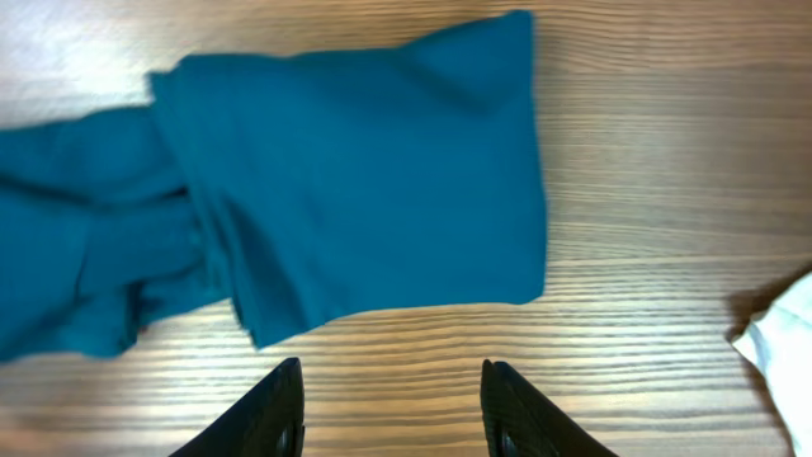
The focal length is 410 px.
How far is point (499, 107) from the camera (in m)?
0.23
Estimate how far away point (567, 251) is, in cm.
27.7
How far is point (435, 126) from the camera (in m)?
0.22
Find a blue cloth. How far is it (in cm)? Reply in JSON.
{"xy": [314, 189], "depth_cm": 23.6}
